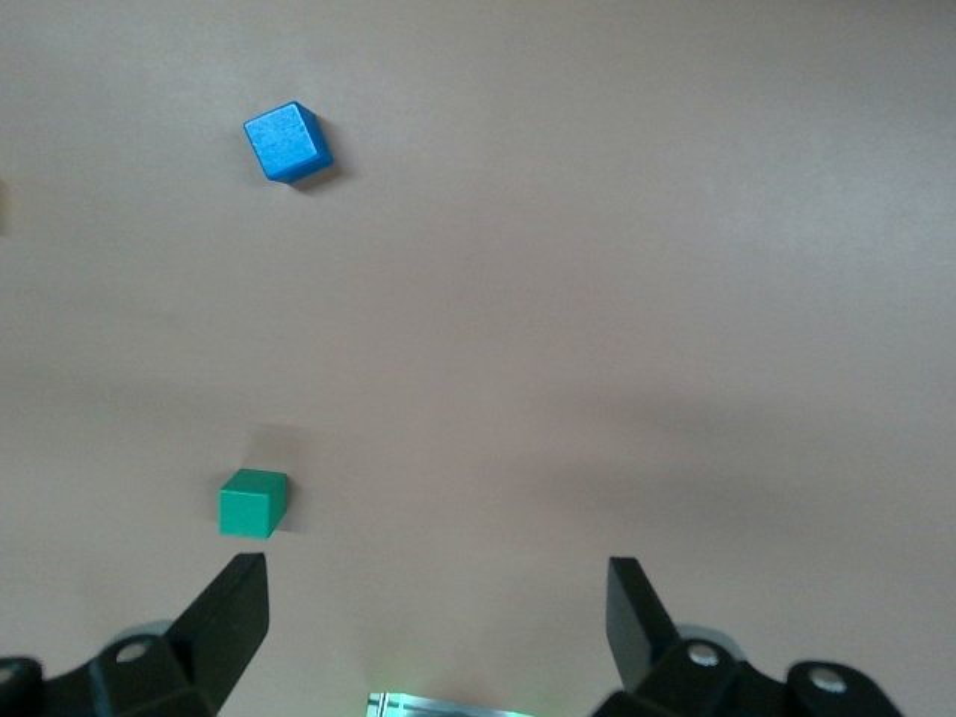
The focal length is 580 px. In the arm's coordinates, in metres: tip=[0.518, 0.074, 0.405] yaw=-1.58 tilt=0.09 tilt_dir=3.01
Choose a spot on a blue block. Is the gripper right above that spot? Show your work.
Blue block: pixel (290, 145)
Where the gripper would land: (470, 337)
Error right in the picture ~ -0.147 m
Error up in the picture ~ 0.172 m
Picture right, in the arm's axes = (cos(yaw), sin(yaw)) = (cos(-1.58), sin(-1.58)) = (-0.009, -1.000)
Picture up, in the arm's axes = (-sin(yaw), cos(yaw)) = (1.000, -0.009)
Move = error right * picture right + error up * picture up = -0.147 * (-0.009, -1.000) + 0.172 * (1.000, -0.009) = (0.173, 0.145) m
Target = tip + move = (0.518, 0.074) + (0.173, 0.145) = (0.691, 0.219) m
Length of the move = sqrt(0.173**2 + 0.145**2) = 0.226 m
Lined up (within 0.02 m)? 0.226 >= 0.02, so no
